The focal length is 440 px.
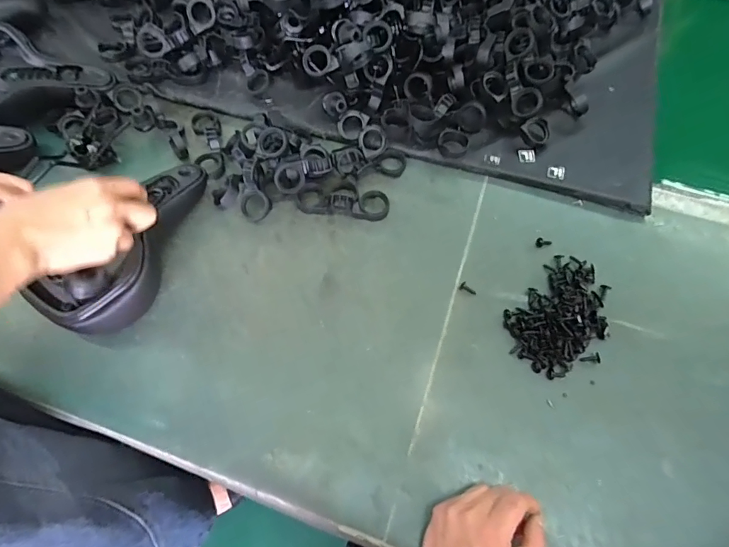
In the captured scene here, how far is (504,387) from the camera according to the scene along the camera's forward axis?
493 mm

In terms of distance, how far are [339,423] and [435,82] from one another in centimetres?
51.0

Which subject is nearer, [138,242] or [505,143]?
[138,242]

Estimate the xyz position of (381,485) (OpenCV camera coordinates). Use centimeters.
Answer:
(1.7, 21.8, 45.3)

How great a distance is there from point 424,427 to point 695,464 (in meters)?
0.29

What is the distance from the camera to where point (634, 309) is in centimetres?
52.1

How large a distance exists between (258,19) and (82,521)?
0.72 meters

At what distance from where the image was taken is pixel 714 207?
60.9 centimetres

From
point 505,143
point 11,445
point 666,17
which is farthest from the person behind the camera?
point 666,17

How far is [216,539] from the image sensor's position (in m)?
1.06

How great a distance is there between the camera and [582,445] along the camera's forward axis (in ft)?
1.54

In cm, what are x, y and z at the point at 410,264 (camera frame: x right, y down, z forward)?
(5.9, -1.2, 56.6)

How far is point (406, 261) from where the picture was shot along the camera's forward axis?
568 mm

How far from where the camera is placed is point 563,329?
0.51m

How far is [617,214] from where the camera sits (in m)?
0.58

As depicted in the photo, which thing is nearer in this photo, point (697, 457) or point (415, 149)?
point (697, 457)

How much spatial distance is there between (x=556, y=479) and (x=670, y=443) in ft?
0.44

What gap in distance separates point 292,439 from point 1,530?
27.3 centimetres

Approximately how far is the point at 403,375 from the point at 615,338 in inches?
9.90

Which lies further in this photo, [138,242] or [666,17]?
[666,17]

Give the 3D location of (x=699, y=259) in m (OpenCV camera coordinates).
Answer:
(0.417, -0.017, 0.549)

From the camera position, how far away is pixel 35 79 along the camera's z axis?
2.180 ft

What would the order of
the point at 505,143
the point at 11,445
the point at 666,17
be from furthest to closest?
the point at 666,17 > the point at 505,143 > the point at 11,445
